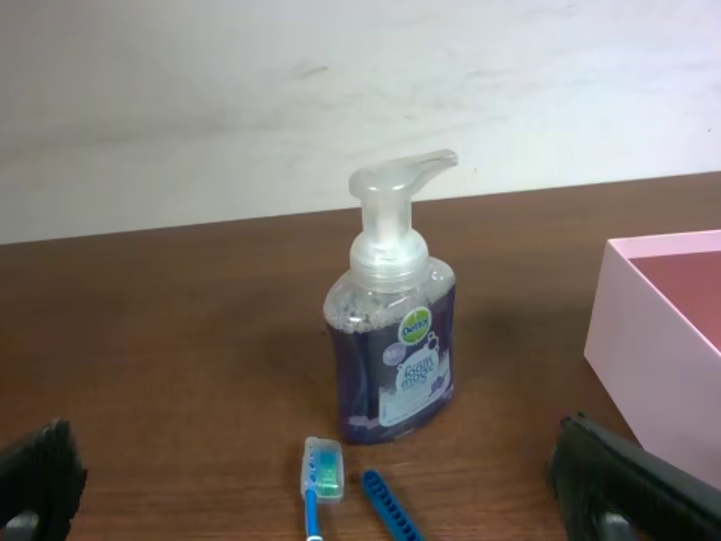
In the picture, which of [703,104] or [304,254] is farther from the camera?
[703,104]

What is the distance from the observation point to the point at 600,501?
0.084 meters

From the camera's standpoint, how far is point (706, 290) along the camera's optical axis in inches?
13.27

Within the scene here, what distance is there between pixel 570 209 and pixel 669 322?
33.8 cm

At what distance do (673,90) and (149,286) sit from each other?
2.039 feet

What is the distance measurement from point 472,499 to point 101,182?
57.2cm

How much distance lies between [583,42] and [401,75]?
196 millimetres

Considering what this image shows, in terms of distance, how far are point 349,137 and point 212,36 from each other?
0.623 feet

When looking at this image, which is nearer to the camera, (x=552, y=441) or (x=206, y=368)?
(x=552, y=441)

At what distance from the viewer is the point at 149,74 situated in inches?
21.38

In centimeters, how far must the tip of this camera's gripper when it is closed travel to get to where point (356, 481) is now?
20.9

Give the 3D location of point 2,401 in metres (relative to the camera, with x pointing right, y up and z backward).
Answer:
(-0.285, -0.105, -0.363)

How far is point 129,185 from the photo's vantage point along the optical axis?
1.999ft

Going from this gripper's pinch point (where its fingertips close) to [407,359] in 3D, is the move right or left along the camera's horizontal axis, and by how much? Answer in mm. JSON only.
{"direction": "right", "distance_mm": 35}

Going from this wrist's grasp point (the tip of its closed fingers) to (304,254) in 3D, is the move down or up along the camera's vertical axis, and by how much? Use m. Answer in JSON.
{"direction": "up", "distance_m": 0.051}

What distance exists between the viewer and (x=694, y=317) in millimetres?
347

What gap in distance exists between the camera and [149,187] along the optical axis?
2.006 ft

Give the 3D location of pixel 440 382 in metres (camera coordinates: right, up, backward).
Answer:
(0.049, -0.070, -0.308)

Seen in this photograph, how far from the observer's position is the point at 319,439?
1.006 feet

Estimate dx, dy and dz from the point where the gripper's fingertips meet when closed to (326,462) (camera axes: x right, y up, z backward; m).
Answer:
(-0.011, -0.078, -0.189)

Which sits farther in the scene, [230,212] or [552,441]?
[230,212]

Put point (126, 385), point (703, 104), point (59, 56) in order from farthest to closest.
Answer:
point (703, 104) > point (59, 56) > point (126, 385)

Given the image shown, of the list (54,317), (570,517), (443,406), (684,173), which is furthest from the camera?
(684,173)

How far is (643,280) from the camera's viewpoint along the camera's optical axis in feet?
0.916

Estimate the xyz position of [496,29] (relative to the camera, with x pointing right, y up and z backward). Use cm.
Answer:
(14.5, 25.9, -53.5)

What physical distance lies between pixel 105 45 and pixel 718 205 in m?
0.694

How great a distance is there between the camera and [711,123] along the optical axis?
597 mm
